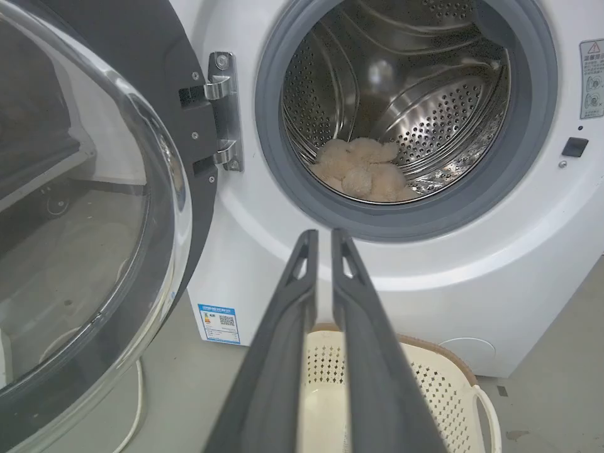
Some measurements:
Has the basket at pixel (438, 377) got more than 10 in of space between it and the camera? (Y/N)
Y
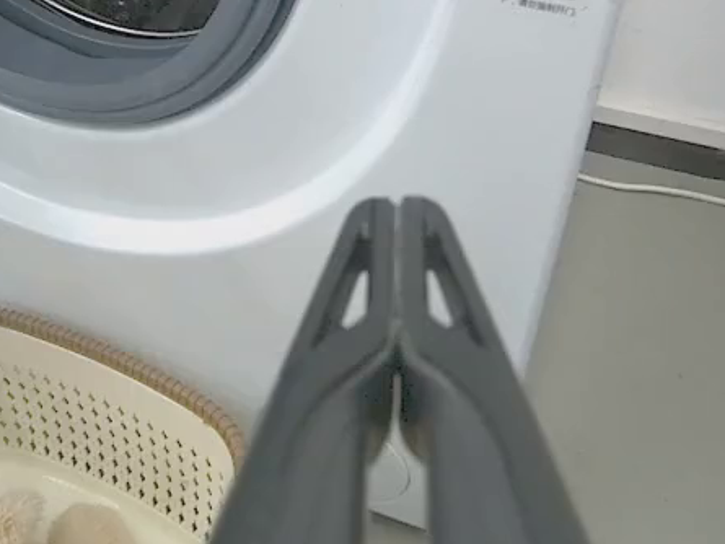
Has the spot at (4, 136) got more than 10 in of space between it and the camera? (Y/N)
Y
